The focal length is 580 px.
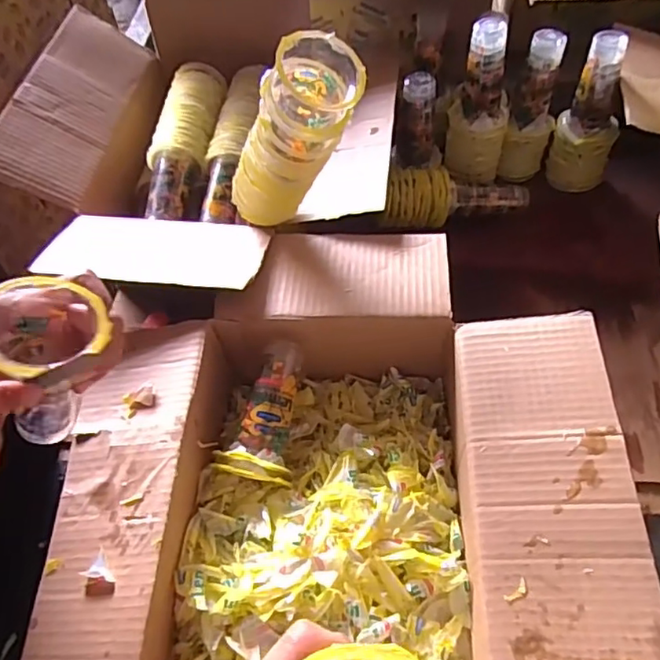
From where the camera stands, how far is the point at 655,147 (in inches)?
34.30

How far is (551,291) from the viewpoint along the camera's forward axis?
744mm

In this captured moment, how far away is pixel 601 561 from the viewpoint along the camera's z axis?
41.2 centimetres

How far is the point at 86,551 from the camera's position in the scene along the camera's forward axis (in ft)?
1.554

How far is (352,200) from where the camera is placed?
2.091 ft

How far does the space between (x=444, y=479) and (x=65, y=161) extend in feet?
1.839

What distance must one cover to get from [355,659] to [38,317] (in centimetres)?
29.5

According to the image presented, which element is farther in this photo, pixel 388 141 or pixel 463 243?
pixel 463 243

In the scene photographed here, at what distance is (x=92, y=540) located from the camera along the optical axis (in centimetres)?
47.7

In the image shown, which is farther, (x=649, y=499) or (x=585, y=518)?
(x=649, y=499)

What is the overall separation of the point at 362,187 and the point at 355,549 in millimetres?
378

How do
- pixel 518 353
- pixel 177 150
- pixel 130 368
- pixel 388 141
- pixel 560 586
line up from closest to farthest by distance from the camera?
pixel 560 586
pixel 518 353
pixel 130 368
pixel 388 141
pixel 177 150

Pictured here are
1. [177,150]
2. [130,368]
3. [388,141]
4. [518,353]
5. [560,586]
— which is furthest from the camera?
[177,150]

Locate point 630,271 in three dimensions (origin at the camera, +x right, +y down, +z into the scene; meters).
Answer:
(0.375, -0.073, 0.730)

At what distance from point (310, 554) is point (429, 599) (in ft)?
0.330

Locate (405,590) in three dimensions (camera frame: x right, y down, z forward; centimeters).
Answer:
(6.0, 20.4, 45.9)

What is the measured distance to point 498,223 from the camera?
819 mm

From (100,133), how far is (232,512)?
1.688 ft

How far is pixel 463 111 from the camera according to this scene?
765 mm

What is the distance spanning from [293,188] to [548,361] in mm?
290

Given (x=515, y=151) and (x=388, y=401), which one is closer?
(x=388, y=401)

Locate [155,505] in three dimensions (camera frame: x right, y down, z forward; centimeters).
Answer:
(-14.0, 14.1, 46.9)

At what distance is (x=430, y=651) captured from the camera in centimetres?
44.3
